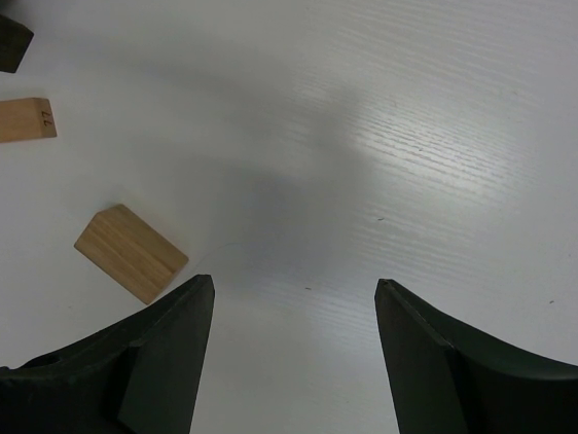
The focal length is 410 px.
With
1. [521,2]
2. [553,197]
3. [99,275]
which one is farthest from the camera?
[99,275]

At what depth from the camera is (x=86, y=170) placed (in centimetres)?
26.9

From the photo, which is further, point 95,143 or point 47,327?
point 47,327

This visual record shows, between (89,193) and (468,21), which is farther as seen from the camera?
(89,193)

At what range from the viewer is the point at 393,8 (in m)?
0.228

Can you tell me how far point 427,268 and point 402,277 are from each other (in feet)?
0.054

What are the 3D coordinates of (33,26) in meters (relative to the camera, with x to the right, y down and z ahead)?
(-0.156, -0.116, 0.252)

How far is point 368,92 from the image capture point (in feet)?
0.785

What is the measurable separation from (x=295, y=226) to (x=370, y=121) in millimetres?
80

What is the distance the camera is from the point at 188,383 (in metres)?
0.119

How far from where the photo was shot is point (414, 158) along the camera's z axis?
0.802 ft

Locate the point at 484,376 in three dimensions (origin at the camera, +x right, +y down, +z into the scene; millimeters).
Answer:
(31, 26, 63)

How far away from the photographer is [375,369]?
278 mm

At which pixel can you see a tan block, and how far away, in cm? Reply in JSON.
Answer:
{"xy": [129, 252], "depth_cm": 24.9}

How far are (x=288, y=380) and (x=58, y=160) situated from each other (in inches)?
8.55

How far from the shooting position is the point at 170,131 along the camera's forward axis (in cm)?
25.7

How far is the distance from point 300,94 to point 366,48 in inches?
1.79

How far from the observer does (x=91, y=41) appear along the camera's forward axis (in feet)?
0.822
